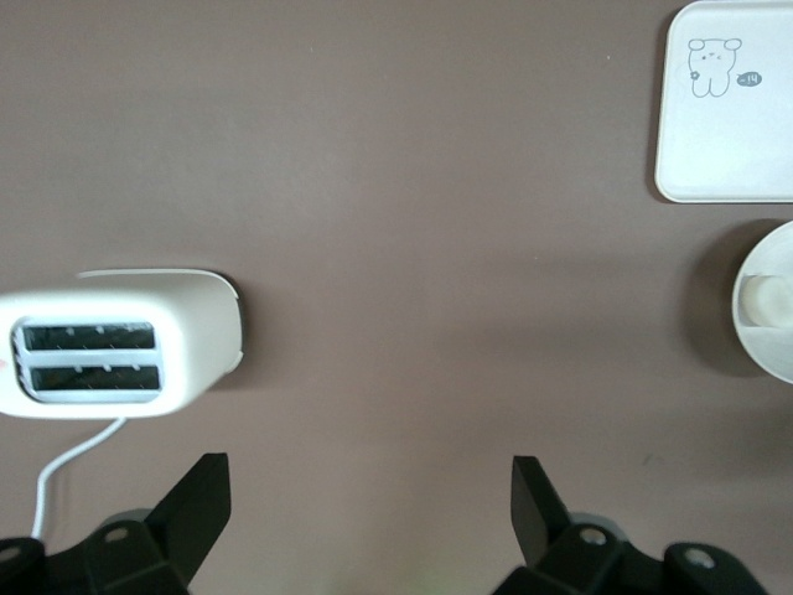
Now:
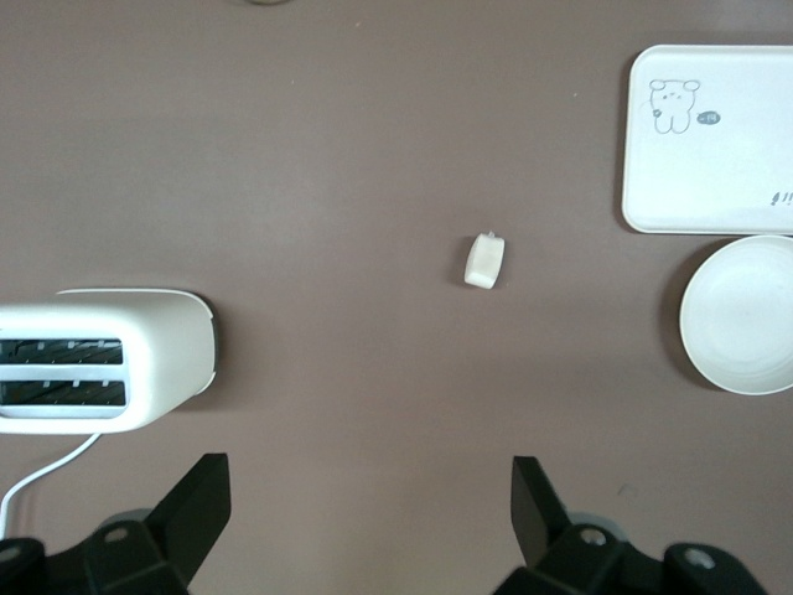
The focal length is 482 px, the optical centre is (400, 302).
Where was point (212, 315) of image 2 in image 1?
[237, 295]
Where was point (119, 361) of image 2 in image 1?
[151, 345]
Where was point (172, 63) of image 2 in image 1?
[185, 32]
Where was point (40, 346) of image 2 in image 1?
[70, 332]
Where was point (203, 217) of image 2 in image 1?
[224, 195]
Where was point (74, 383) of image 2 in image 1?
[106, 368]
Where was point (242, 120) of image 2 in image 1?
[260, 92]
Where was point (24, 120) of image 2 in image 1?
[33, 97]
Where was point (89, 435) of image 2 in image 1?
[119, 419]
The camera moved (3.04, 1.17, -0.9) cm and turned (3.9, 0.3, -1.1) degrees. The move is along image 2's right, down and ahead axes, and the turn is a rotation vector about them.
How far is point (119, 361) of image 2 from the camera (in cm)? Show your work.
Match in image 1: (151, 345)
Lens distortion: small
Corrected for the turn = (151, 345) rotated by (-3.9, -0.3, 1.1) degrees = (145, 374)
Shift in x = 145 − 119 = 26 px
Pixels from centre = 145 − 400 = -255 px
Depth = (focal length × move right − pixels from centre × move ahead) / shift = (482 × 3.04 − (-255) × (-0.9)) / 26 = (1465.28 − 229.5) / 26 = 1235.78 / 26 = 47.5 cm
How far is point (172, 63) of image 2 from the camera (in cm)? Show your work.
Match in image 1: (185, 32)
Lens distortion: small
Corrected for the turn = (185, 32) rotated by (-3.9, -0.3, 1.1) degrees = (194, 69)
Shift in x = 194 − 172 = 22 px
Pixels from centre = 194 − 400 = -206 px
Depth = (focal length × move right − pixels from centre × move ahead) / shift = (482 × 3.04 − (-206) × (-0.9)) / 22 = (1465.28 − 185.4) / 22 = 1279.88 / 22 = 58.2 cm
